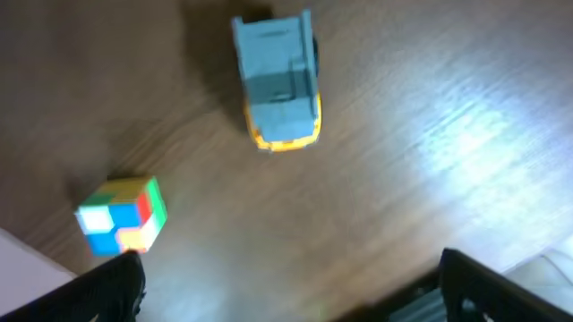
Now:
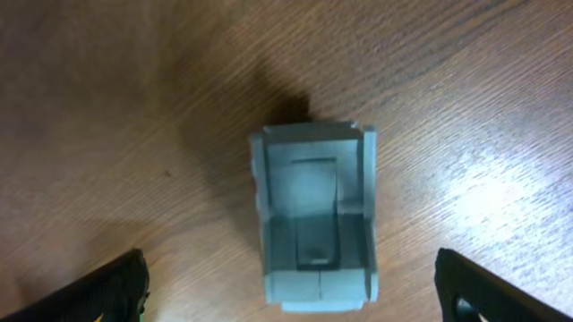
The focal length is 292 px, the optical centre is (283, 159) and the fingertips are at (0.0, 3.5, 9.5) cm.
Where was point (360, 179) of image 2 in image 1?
[303, 44]
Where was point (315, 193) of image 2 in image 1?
[277, 56]
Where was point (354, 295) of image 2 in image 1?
[304, 116]
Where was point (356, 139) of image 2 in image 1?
[298, 18]
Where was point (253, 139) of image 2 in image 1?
[234, 18]
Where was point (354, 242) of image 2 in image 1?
[303, 85]
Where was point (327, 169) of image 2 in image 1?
[282, 39]
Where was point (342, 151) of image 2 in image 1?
[290, 26]
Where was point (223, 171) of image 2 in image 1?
[214, 71]
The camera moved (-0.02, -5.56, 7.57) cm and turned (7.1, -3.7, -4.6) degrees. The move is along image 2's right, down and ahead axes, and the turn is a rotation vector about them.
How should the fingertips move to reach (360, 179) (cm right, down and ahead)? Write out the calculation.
Match in image 1: (303, 44)
Lens distortion: small
Without the rotation = (303, 44) rotated by (-7.1, 3.7, 4.6) degrees = (328, 86)
Shift in y = 86 - 179 = -93 px
Pixels from centre = 86 - 159 = -73 px
Depth = (focal length · move down - pixels from centre · move ahead) / shift = (292 · (-5.56) - (-73) · 7.57) / (-93) = (-1623.52 - (-552.61)) / (-93) = -1070.91 / (-93) = 11.5 cm
Right of the camera = (x - centre x) · depth / focal length = (360 - 283) · 11.5 / 292 = 3.0 cm
Down from the camera = (y - centre y) · depth / focal length = (179 - 159) · 11.5 / 292 = 0.8 cm
From the fingertips = (right, down, depth) - fingertips = (3.0, 0.8, 11.5) - (0.0, 3.5, 9.5) = (3.0, -2.7, 2.0) cm
Between the fingers? no
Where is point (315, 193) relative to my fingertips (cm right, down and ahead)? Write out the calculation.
Match in image 1: (277, 56)
Lens distortion: small
Without the rotation = (277, 56) rotated by (-7.1, 3.7, 4.6) degrees = (302, 96)
Shift in y = 96 - 193 = -97 px
Pixels from centre = 96 - 159 = -63 px
Depth = (focal length · move down - pixels from centre · move ahead) / shift = (292 · (-5.56) - (-63) · 7.57) / (-97) = (-1623.52 - (-476.91)) / (-97) = -1146.61 / (-97) = 11.8 cm
Right of the camera = (x - centre x) · depth / focal length = (315 - 283) · 11.8 / 292 = 1.3 cm
Down from the camera = (y - centre y) · depth / focal length = (193 - 159) · 11.8 / 292 = 1.4 cm
From the fingertips = (right, down, depth) - fingertips = (1.3, 1.4, 11.8) - (0.0, 3.5, 9.5) = (1.3, -2.1, 2.3) cm
Between the fingers? no
